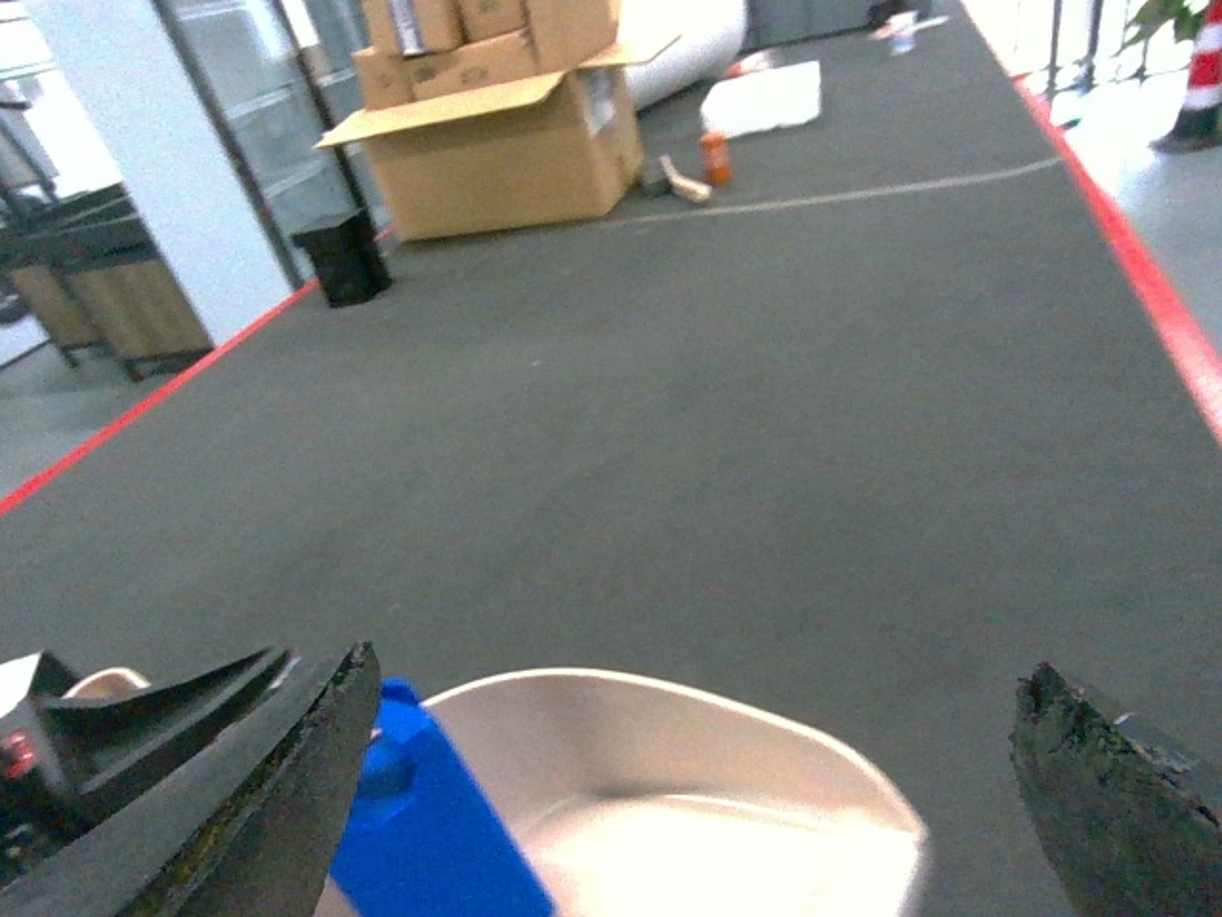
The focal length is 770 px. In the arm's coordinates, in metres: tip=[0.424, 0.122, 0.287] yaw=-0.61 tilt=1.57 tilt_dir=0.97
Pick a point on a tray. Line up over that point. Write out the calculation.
Tray: pixel (764, 765)
Where the gripper would land: below the picture
Gap right in the picture: about 0.006 m
Gap up in the picture: about 0.092 m
Picture right, in the arm's axes = (cos(yaw), sin(yaw)) = (cos(-0.61), sin(-0.61)) = (0.820, -0.573)
Picture up, in the arm's axes = (-sin(yaw), cos(yaw)) = (0.573, 0.820)
Move = gap right * picture right + gap up * picture up = 0.006 * (0.820, -0.573) + 0.092 * (0.573, 0.820) = (0.058, 0.072) m
New position = tip + move = (0.424, 0.122) + (0.058, 0.072) = (0.482, 0.194) m
Length of the move = sqrt(0.058^2 + 0.072^2) = 0.092 m
Already lined up (within 0.02 m)? 0.092 >= 0.02, so no
